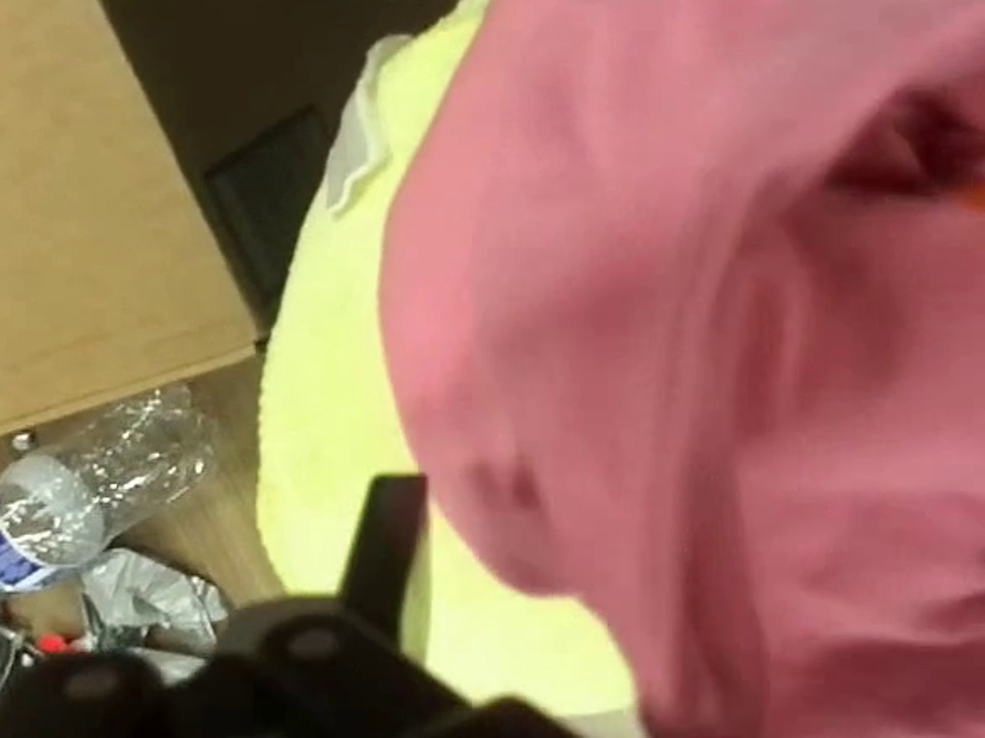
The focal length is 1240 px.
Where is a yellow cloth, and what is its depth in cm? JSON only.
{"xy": [506, 644], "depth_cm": 22.5}
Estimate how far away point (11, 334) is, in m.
0.34
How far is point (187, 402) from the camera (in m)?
0.64
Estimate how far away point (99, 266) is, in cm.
32.0
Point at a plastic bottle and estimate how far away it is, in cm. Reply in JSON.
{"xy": [87, 483], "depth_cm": 65.0}
